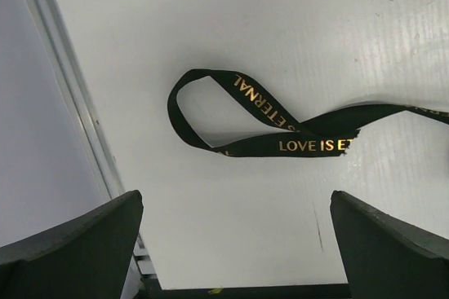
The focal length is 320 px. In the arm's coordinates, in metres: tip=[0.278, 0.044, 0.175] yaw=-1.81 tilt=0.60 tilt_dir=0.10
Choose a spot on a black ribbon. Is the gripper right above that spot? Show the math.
Black ribbon: at (326, 135)
Spot straight below the gripper: (275, 128)
Gap right in the image ~ 0.047 m
Gap up in the image ~ -0.006 m
Image right, in the arm's axes = (cos(yaw), sin(yaw)) = (cos(-1.81), sin(-1.81)) = (-0.237, -0.972)
Image up, in the arm's axes = (-sin(yaw), cos(yaw)) = (0.972, -0.237)
Move = gap right * image right + gap up * image up = 0.047 * (-0.237, -0.972) + (-0.006) * (0.972, -0.237) = (-0.017, -0.044) m
Goal = tip + move = (0.278, 0.044) + (-0.017, -0.044) = (0.261, 0.000) m
Distance to move = sqrt((-0.017)**2 + (-0.044)**2) = 0.047 m
Lined up (within 0.02 m)? 0.047 >= 0.02, so no
